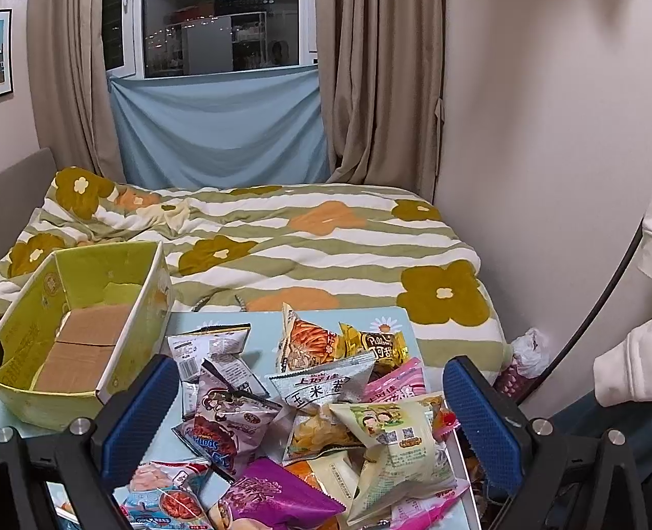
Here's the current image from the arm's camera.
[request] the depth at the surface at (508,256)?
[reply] 0.96 m
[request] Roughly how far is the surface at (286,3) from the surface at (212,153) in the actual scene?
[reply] 0.91 m
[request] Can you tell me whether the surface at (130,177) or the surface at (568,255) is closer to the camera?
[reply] the surface at (568,255)
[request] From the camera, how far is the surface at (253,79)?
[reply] 1.34 m
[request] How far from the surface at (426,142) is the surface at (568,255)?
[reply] 0.93 m
